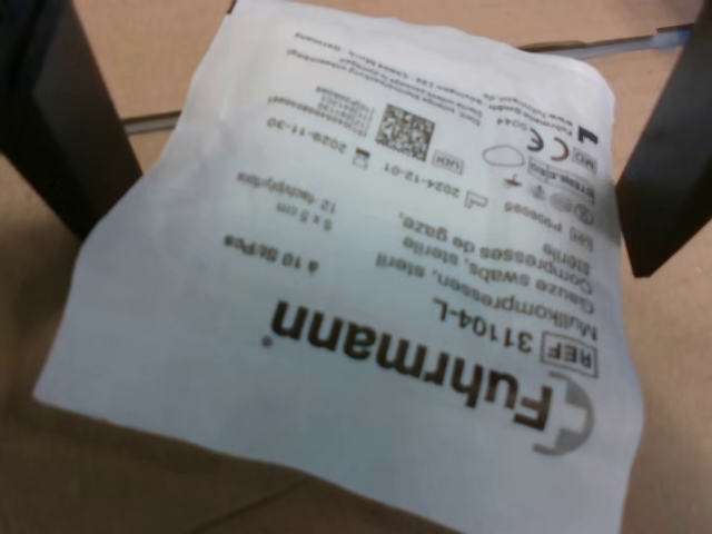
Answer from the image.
The depth of the point at column 421, row 197 is 0.097 meters.
In this image, the depth of the point at column 215, row 116 is roughly 0.099 meters.
The estimated depth of the point at column 19, row 518 from the camera is 0.088 meters.
A straight line from the point at column 215, row 116 to the point at column 421, row 197 would be 0.032 meters long.
The camera is separated from the point at column 497, row 299 by 0.091 meters.
The point at column 122, row 79 has a depth from the camera of 0.139 meters.
